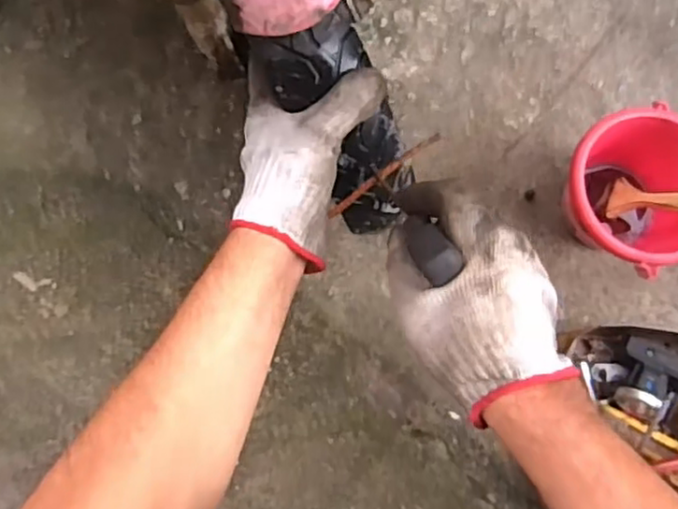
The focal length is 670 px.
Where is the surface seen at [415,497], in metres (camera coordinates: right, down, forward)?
(0.079, 0.240, 0.704)

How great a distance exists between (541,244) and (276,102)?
0.430 metres

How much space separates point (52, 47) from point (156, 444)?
64.6cm

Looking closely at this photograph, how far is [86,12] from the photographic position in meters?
0.830

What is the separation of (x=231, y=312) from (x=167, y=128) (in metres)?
0.465

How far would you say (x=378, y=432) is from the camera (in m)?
0.717

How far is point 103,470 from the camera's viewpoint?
1.110ft

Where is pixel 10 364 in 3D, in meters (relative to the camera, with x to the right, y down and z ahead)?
(-0.330, 0.107, 0.726)

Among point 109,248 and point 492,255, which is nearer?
point 492,255

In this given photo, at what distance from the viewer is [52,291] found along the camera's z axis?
29.26 inches

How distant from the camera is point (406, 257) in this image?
1.261 ft

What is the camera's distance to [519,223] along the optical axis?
76.1 cm

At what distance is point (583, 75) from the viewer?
0.781 m

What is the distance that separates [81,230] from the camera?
76.6 cm

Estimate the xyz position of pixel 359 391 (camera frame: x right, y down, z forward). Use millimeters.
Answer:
(24, 141, 730)

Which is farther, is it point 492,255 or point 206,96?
point 206,96

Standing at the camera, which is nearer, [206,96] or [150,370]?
[150,370]

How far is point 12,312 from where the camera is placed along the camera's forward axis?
736 millimetres

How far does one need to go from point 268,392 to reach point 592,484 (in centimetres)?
44.0

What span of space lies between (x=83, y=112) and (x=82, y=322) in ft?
0.816

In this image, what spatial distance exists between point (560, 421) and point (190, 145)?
1.892 feet
